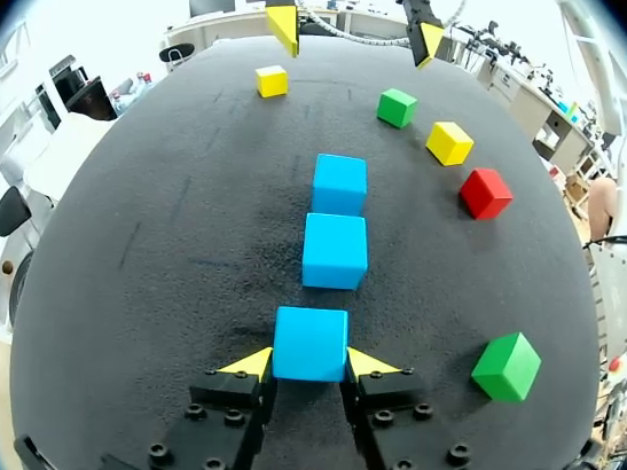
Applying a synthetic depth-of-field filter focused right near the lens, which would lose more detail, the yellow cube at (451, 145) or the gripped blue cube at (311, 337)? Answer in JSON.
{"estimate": "the yellow cube"}
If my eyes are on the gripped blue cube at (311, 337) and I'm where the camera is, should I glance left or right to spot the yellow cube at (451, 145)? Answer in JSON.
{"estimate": "right"}
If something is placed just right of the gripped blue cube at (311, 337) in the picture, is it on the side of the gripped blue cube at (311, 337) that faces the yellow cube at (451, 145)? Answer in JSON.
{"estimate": "yes"}
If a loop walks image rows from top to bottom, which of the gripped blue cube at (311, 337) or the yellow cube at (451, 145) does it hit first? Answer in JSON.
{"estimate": "the yellow cube"}
